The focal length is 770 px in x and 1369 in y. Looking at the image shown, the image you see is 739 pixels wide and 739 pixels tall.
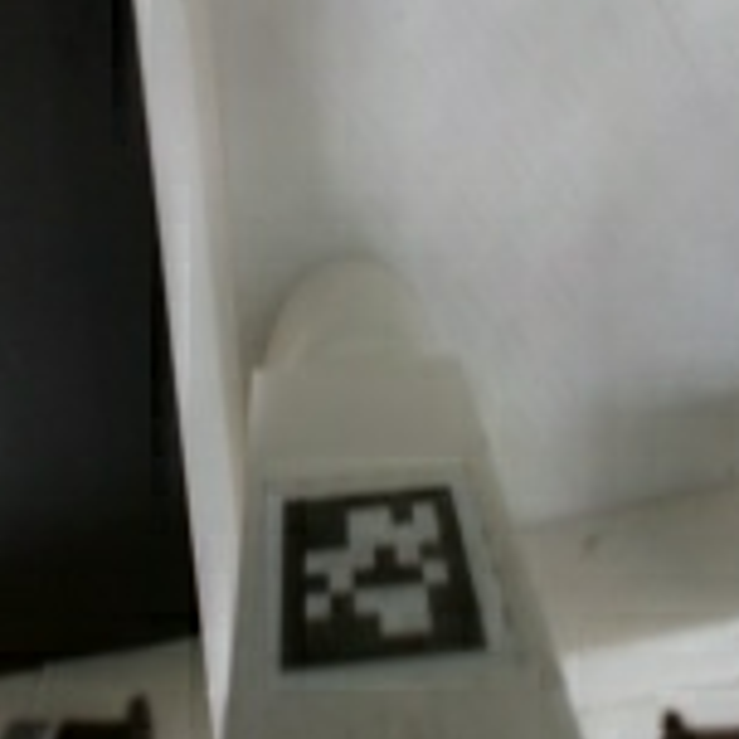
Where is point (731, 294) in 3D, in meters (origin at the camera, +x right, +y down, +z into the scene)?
(0.066, -0.008, 0.143)

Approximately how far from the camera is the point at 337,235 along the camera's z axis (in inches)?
5.25

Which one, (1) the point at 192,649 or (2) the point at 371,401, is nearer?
(2) the point at 371,401

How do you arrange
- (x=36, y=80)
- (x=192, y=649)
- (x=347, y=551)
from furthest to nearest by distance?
(x=192, y=649)
(x=36, y=80)
(x=347, y=551)

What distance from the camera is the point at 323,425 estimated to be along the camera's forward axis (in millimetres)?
91

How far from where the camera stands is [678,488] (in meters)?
0.149

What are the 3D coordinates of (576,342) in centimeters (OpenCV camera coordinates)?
(3.8, -0.3, 14.1)

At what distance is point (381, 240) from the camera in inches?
5.28

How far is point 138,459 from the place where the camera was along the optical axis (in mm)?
142

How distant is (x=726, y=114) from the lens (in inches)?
5.35

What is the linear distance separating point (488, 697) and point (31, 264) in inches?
3.98

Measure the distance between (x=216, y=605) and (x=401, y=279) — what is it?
0.045 metres

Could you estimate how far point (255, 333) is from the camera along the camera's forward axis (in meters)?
0.135

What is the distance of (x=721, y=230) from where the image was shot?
0.140m

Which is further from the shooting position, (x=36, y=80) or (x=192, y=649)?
(x=192, y=649)

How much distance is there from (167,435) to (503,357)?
0.205 ft

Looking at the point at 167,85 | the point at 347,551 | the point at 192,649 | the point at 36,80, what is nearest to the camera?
the point at 347,551

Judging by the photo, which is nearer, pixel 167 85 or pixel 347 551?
pixel 347 551

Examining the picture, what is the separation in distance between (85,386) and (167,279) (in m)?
0.042

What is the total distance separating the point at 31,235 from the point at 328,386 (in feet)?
0.216

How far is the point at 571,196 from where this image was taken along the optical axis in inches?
5.36

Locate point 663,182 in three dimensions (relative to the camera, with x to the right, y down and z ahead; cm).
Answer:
(5.2, -1.9, 13.7)
